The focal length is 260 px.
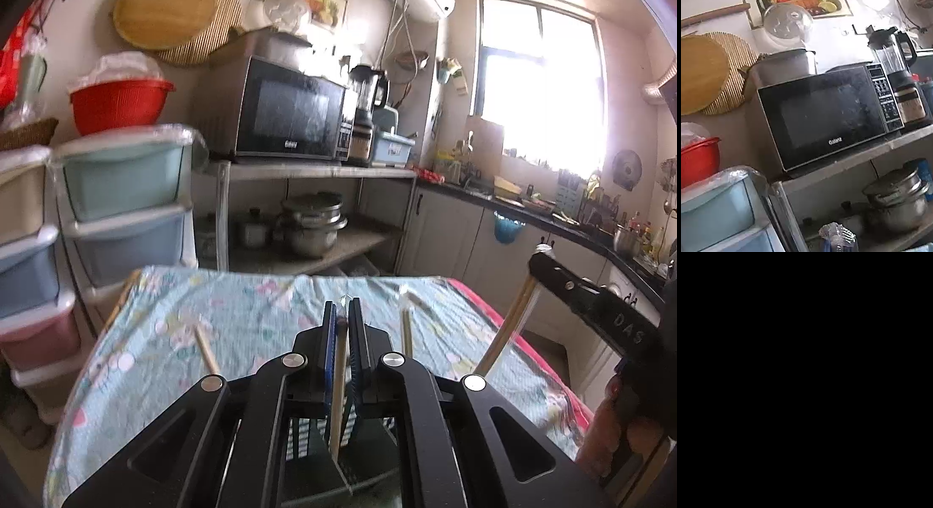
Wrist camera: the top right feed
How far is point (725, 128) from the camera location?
104.0 centimetres

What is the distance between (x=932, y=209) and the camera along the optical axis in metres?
0.95

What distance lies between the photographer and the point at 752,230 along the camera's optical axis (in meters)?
0.68

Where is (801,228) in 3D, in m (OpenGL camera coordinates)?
(-0.027, -0.421, -1.004)

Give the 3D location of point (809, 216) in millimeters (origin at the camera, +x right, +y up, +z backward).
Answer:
(8, -389, -1059)

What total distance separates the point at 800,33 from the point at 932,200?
99.3 centimetres

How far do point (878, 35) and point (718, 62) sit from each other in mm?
680

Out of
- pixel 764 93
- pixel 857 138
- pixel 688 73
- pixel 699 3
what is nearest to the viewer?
pixel 764 93

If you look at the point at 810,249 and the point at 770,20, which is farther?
the point at 770,20

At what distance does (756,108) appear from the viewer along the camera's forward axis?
32.11 inches

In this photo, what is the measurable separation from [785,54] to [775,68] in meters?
0.05

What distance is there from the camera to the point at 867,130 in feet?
2.76

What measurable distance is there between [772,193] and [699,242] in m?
0.27

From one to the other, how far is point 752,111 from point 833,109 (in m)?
0.28

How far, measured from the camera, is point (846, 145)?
0.80 m

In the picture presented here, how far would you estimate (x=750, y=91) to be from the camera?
90.2 centimetres

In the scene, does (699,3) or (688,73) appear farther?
(699,3)

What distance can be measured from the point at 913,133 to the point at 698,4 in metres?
1.16

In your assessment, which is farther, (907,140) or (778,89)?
(907,140)

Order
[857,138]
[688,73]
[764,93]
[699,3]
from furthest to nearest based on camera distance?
1. [699,3]
2. [688,73]
3. [857,138]
4. [764,93]

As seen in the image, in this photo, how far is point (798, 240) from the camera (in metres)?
0.67

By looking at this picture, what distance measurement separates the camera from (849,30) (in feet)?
4.45

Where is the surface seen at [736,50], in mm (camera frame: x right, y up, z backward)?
(-320, 352, -1100)
